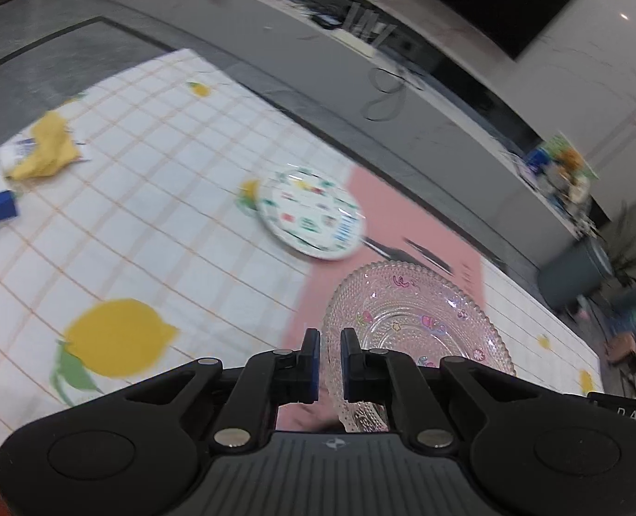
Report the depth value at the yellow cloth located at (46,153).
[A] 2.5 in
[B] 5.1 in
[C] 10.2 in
[C] 10.2 in

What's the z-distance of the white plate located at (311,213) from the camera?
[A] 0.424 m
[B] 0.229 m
[A] 0.424 m

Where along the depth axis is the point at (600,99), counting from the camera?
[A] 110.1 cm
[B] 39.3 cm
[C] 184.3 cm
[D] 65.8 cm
[A] 110.1 cm

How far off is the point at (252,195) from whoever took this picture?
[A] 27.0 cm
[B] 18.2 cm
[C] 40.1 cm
[C] 40.1 cm

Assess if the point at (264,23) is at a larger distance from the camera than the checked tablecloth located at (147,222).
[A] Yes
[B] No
[A] Yes

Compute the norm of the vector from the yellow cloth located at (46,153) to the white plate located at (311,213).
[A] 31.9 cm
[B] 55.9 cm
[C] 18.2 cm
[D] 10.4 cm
[A] 31.9 cm

